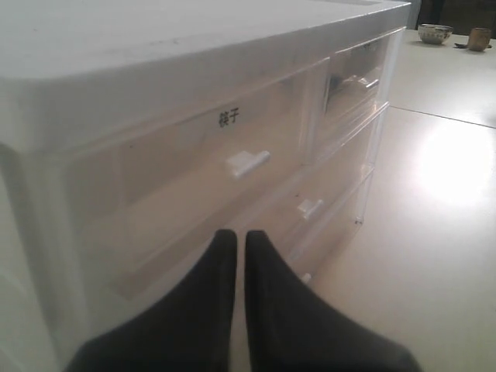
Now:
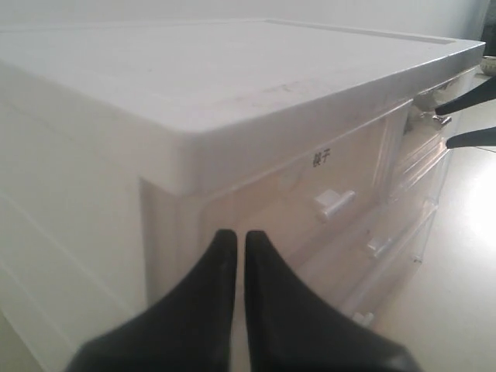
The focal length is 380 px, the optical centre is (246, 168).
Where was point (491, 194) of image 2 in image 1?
[430, 155]
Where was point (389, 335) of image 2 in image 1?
[330, 295]
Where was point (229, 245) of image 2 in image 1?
on the gripper
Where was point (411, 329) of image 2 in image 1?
[352, 288]
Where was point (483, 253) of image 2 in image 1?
[420, 211]
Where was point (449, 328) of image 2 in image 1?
[387, 283]
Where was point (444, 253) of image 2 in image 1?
[384, 213]
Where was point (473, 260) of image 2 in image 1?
[410, 219]
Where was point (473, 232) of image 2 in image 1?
[412, 193]
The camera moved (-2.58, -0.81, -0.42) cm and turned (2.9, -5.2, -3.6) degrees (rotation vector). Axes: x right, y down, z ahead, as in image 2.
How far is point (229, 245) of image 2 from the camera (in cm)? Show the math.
Same point in image 1: it moves with the camera, so can't triangulate
Depth ≈ 10.5 cm
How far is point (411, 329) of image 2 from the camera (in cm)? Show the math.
Same point in image 1: (352, 288)
Lens distortion: small
With the camera's turn undone = (352, 288) rotated by (-2.9, 5.2, 3.6) degrees = (384, 321)
Parallax in x = 384 - 411 = -27 px
Pixels from centre = 384 - 246 = 138 px
Depth = (focal length * move right - pixels from centre * move ahead) / parallax = (380 * (-2.58) - 138 * (-0.42)) / (-27) = (-980.4 - (-57.96)) / (-27) = -922.44 / (-27) = 34.2 cm
